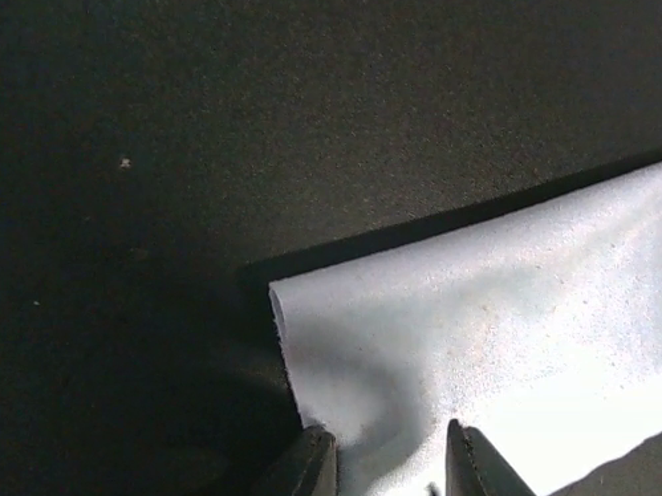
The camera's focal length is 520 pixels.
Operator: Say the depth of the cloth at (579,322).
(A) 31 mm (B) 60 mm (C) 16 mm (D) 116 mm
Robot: D
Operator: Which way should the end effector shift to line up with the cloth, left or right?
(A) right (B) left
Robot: A
